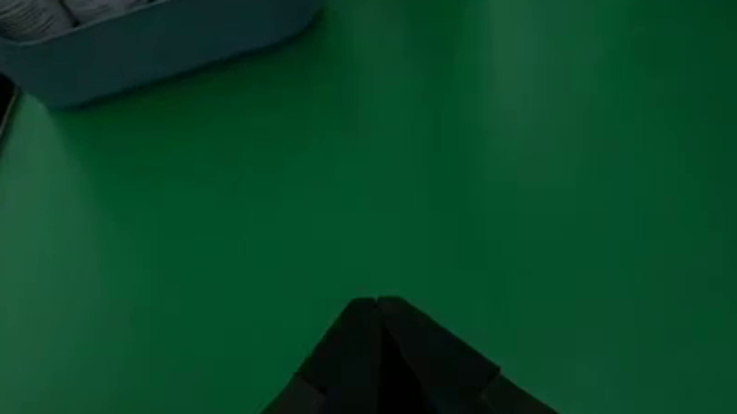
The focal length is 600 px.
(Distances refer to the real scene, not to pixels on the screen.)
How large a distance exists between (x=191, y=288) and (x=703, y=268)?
0.27 meters

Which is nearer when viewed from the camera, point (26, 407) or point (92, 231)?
point (26, 407)

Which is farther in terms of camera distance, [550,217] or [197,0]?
[197,0]

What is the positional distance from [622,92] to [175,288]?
29.0 cm

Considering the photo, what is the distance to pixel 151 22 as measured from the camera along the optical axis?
15.15 inches

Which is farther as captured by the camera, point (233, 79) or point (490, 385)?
point (233, 79)

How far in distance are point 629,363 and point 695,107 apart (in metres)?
0.16

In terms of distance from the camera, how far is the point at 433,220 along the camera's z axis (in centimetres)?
34.0

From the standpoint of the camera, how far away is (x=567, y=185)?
0.34 m

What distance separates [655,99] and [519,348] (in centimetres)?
17.5

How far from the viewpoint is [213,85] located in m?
0.43

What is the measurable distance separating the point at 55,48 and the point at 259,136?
0.15 meters

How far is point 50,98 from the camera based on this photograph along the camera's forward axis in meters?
0.43

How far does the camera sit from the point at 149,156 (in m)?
0.41

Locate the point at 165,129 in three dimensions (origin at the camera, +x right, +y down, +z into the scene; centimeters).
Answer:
(-14.6, -5.6, 41.7)

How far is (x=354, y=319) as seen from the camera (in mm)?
94

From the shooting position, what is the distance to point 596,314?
0.30 meters

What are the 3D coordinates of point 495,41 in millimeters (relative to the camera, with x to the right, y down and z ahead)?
(84, -111, 408)

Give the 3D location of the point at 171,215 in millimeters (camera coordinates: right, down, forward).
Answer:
(-127, 5, 373)

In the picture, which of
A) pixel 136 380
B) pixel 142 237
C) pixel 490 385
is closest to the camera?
pixel 490 385

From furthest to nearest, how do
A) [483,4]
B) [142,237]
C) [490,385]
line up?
[483,4] → [142,237] → [490,385]

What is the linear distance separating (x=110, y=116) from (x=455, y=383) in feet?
1.40

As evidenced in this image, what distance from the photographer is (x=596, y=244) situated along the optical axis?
0.32 meters
